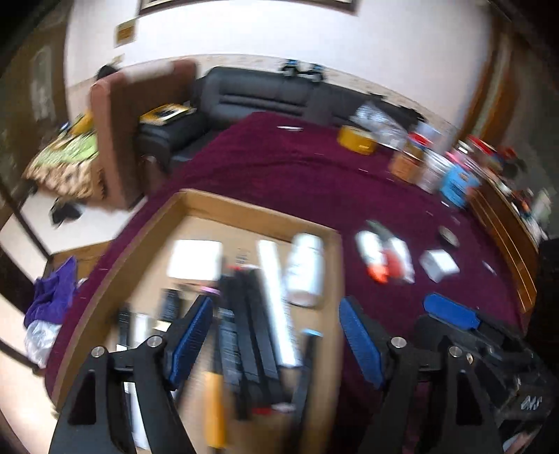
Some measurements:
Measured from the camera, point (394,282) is 26.7 cm away.
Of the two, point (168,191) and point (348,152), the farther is point (348,152).
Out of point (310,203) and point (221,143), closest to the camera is point (310,203).
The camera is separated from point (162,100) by 107.4 cm.
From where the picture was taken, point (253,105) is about 129.2 cm away.
